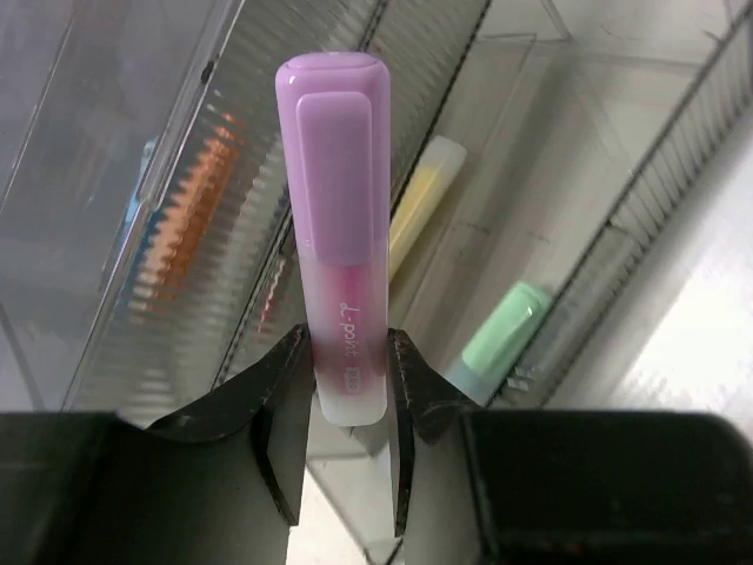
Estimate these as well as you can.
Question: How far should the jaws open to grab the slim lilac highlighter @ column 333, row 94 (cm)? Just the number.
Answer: 2.2

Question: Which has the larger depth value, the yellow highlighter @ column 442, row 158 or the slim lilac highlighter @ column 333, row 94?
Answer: yellow highlighter

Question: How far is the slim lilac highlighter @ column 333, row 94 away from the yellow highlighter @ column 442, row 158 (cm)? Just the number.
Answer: 16.4

